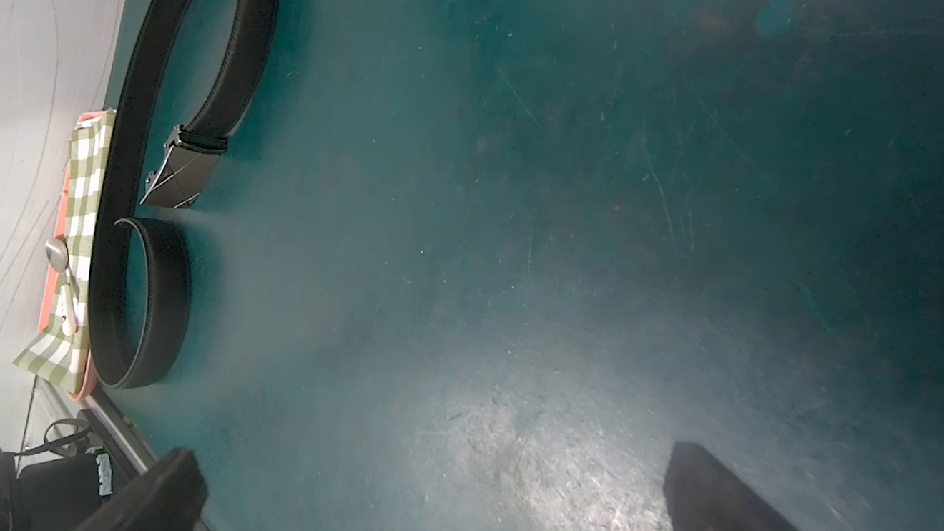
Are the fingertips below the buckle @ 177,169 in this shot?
Yes.
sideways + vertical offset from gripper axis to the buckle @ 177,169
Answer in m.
Left 0.213 m, then down 0.072 m.
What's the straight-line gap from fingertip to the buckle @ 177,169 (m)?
0.391 m.
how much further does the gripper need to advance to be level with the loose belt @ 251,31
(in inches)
13.1 in.
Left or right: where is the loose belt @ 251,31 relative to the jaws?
Left.
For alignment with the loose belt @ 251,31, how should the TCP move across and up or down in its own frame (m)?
Left 0.137 m, then up 0.033 m.
